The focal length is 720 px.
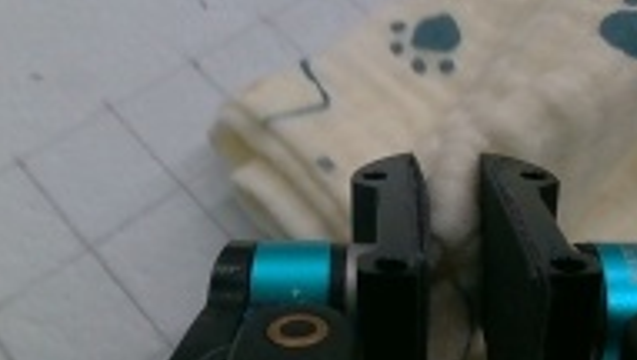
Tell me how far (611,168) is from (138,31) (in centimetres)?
10.2

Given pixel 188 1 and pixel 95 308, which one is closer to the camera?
pixel 95 308

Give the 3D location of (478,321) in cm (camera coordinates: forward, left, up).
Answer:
(9.4, -2.1, -1.9)

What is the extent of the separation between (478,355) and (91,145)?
0.283 feet

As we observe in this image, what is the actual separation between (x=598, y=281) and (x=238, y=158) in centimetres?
7.5

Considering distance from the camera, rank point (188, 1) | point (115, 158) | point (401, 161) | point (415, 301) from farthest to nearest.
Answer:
1. point (188, 1)
2. point (115, 158)
3. point (401, 161)
4. point (415, 301)

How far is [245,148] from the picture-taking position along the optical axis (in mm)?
129

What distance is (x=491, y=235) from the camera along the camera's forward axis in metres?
0.091

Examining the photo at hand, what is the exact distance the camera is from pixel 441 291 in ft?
0.316

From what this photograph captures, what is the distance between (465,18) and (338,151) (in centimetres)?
4.8

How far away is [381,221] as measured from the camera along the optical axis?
0.083 meters

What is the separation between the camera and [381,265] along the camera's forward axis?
0.249ft

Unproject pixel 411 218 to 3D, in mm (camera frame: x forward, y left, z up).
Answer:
(84, -11, -4)

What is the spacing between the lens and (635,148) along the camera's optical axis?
0.423 ft

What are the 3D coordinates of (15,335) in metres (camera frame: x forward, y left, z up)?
(0.120, 0.049, -0.025)

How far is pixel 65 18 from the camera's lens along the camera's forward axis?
16.1cm

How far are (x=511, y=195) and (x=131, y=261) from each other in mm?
71

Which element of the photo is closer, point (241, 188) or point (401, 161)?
point (401, 161)

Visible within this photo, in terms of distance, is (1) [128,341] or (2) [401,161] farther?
(1) [128,341]

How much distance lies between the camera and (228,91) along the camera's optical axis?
15.2 cm

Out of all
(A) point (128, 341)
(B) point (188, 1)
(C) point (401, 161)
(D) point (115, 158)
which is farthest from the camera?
(B) point (188, 1)

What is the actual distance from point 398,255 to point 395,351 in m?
0.010

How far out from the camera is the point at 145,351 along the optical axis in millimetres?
120
